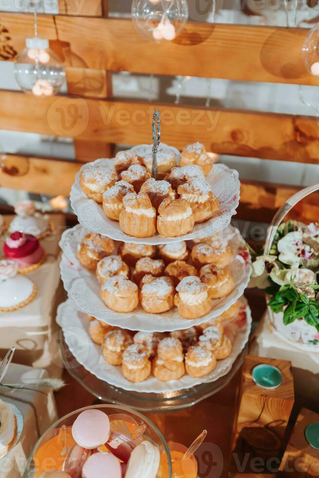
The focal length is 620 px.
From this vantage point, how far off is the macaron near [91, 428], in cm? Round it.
68cm.
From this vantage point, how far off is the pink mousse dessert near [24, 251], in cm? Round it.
96cm.
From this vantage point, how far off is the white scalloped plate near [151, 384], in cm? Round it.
80cm.
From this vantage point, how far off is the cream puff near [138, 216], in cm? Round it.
71cm.
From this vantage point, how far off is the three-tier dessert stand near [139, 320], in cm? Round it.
77cm.
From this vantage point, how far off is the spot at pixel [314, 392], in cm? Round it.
87cm.
